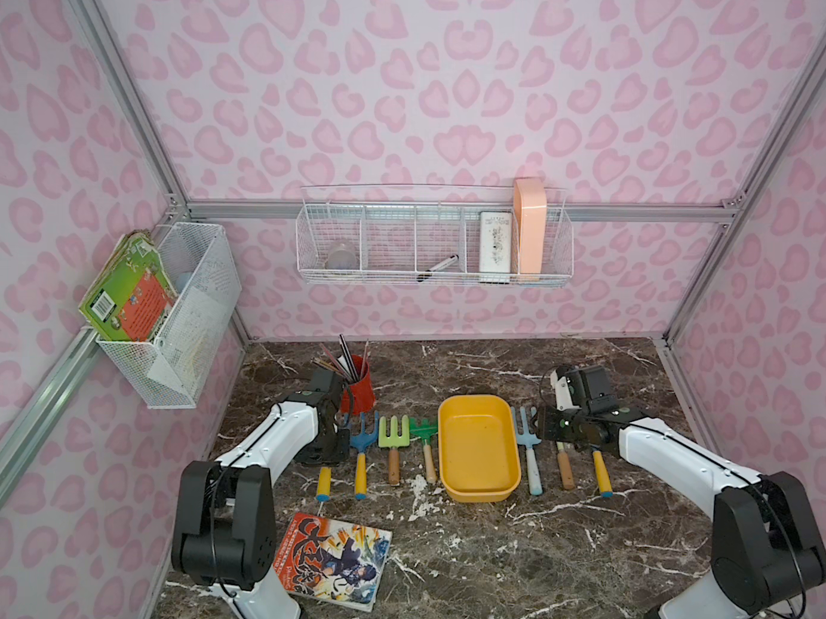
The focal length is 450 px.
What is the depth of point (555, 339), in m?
1.238
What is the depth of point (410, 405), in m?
1.099
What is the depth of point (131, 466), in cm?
82.9
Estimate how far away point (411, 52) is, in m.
0.778
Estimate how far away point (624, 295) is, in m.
1.169
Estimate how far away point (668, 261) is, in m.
1.097
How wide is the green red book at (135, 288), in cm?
14.5
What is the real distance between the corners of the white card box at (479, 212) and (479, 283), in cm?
14.9
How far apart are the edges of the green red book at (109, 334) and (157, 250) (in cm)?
17.3
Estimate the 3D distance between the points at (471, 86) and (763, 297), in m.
0.743
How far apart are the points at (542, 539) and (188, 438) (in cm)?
80.9
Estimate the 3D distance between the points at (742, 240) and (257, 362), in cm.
121.0
